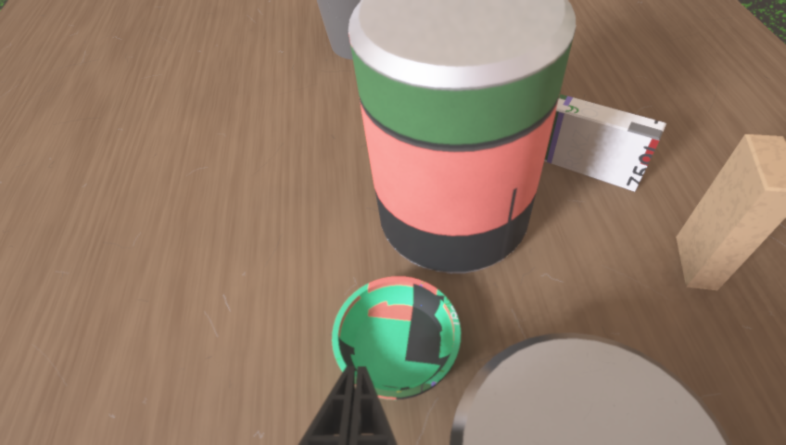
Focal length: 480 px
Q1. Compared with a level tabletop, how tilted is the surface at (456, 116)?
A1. 90°.

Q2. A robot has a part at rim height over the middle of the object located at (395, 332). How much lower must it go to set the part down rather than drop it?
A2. 12 mm.

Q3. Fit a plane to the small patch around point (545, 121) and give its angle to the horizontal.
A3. 89°.

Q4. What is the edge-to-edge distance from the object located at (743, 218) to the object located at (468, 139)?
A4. 67 mm.

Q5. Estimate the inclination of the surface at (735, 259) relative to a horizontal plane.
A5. 90°.

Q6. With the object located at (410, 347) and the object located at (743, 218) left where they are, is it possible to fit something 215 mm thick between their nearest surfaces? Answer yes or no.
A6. No.

